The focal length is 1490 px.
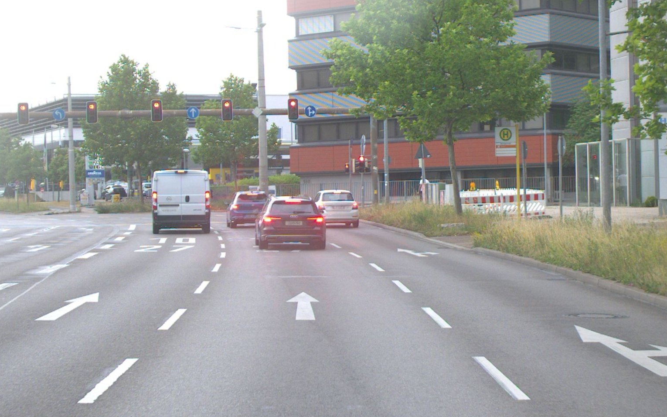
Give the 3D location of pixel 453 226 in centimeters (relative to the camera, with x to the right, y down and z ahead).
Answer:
(393, 57, 4902)

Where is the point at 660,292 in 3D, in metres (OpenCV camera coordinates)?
(4.75, 1.21, 21.67)

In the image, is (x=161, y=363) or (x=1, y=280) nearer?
(x=161, y=363)

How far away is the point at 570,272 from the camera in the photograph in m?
28.6

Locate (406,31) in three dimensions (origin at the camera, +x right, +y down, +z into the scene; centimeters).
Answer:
(243, -586, 4992)

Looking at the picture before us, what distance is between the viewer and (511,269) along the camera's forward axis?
31.0 m

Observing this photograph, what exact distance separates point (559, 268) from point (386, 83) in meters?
22.0

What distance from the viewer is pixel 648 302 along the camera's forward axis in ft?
71.9

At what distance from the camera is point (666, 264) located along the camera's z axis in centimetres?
2370

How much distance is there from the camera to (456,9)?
170 feet

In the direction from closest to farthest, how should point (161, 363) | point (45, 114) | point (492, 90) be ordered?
point (161, 363)
point (492, 90)
point (45, 114)

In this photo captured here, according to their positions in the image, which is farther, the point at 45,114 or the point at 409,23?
the point at 45,114

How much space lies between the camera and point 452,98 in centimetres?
5144

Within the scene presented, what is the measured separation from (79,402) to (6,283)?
14.9 m

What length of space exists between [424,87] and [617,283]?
2527 cm

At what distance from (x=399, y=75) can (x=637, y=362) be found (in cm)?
3631

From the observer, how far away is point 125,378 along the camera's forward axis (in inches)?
505

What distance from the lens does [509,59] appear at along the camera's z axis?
50.7 meters

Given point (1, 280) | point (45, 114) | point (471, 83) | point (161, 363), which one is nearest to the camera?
point (161, 363)

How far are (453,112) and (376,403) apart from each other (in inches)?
1492

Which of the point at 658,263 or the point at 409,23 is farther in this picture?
the point at 409,23

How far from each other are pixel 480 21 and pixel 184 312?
31166 millimetres

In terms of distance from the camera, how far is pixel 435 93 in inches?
1975
